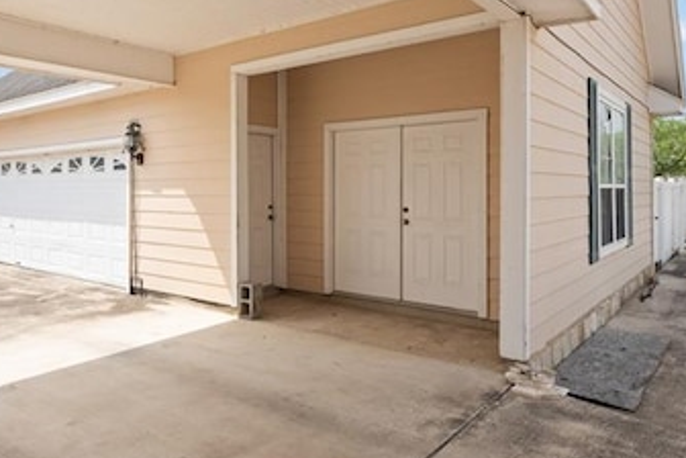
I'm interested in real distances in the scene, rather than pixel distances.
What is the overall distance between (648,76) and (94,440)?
9.21 metres

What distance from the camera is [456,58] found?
19.1 feet

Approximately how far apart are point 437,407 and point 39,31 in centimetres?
487

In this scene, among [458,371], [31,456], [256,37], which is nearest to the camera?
[31,456]

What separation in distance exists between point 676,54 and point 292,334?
7214 millimetres

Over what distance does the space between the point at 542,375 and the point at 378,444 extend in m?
1.68

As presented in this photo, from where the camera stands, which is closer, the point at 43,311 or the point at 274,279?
the point at 43,311

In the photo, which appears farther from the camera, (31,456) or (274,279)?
(274,279)

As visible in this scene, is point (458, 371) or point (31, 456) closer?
point (31, 456)

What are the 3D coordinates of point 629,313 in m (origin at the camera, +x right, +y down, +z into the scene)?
(3.15, 0.90, 6.81)

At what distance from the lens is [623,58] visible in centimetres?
724

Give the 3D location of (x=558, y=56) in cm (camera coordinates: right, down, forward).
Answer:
(181, -152, 487)

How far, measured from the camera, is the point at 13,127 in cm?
915

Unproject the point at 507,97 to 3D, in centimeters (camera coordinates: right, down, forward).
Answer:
(121, -102, 424)

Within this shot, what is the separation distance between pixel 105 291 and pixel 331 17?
15.7ft

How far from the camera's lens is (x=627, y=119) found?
757 cm

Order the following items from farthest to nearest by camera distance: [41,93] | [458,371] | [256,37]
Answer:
[41,93]
[256,37]
[458,371]

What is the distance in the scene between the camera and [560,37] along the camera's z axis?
4.88 m

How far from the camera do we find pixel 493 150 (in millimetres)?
5657

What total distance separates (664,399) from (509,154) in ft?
6.23

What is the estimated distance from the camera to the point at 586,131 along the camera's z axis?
578cm

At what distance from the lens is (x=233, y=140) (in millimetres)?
5781

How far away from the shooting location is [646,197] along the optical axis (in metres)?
8.71
